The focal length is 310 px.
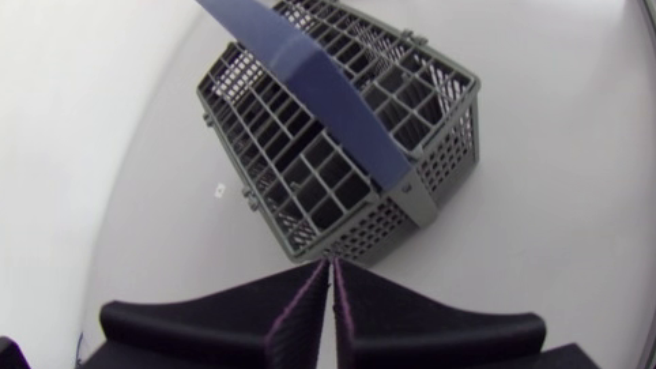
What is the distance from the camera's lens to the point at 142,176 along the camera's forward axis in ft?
1.708

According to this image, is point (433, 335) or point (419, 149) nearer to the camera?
point (433, 335)

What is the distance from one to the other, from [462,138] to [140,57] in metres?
0.694

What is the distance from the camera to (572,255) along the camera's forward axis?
7.44 inches

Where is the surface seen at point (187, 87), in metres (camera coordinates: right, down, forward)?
(-0.276, -0.187, 0.537)

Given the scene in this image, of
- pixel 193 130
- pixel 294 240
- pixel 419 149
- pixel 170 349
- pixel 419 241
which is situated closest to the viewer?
pixel 170 349

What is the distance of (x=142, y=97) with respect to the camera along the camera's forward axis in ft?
1.979

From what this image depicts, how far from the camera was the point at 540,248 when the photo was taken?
205 millimetres

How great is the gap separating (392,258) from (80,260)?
2.287 feet

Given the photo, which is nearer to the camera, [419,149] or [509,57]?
[419,149]

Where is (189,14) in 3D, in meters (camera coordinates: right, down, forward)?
(-0.353, -0.427, 0.638)

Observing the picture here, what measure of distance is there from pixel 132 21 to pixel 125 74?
12.5 cm

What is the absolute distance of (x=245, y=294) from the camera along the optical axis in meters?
0.064

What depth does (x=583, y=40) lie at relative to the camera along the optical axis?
0.225m

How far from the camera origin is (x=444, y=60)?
164 mm

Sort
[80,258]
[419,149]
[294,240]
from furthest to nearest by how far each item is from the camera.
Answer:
[80,258] → [294,240] → [419,149]

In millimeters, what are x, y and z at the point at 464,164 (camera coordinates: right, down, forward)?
(111, -17, 233)

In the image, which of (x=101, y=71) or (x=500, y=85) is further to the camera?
(x=101, y=71)

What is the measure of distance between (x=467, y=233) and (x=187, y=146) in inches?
16.92

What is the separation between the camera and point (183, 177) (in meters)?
0.446

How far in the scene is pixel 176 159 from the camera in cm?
47.1

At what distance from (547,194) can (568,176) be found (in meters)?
0.027

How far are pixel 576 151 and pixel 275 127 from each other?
0.850ft
